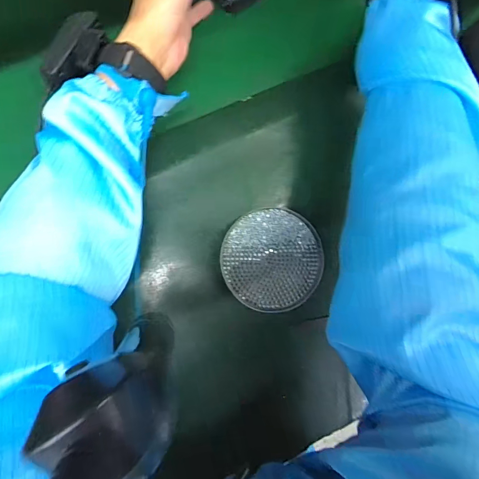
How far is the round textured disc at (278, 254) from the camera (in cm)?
39.8
